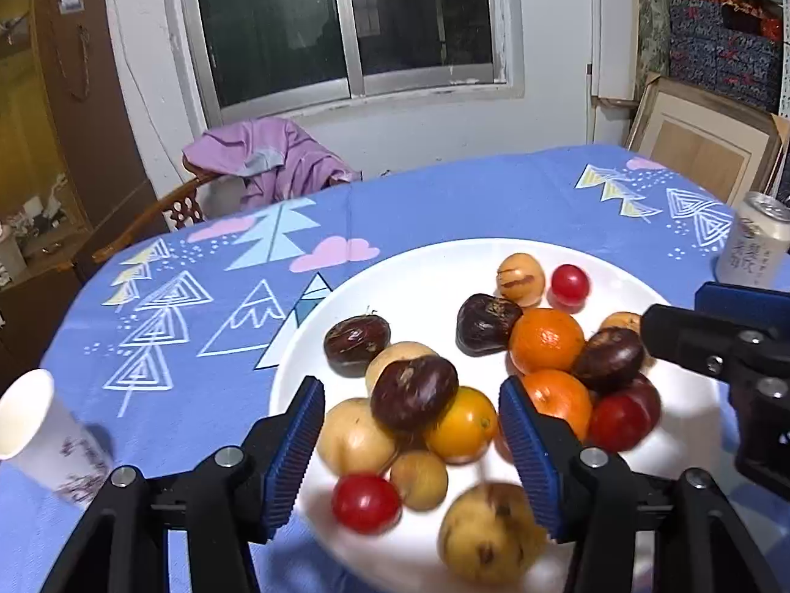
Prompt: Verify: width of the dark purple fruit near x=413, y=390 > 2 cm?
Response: yes

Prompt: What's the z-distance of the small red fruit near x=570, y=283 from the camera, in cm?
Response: 24.7 cm

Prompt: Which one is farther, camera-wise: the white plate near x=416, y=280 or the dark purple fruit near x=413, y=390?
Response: the white plate

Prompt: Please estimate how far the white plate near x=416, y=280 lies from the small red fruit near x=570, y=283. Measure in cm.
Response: 11.2 cm

